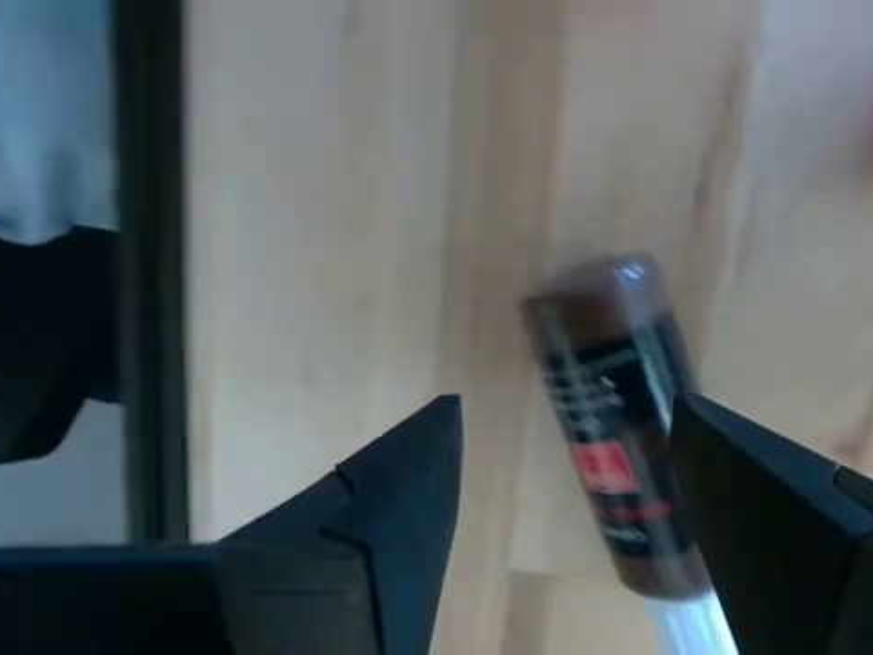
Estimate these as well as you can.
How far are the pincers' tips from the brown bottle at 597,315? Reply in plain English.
0.9 inches.
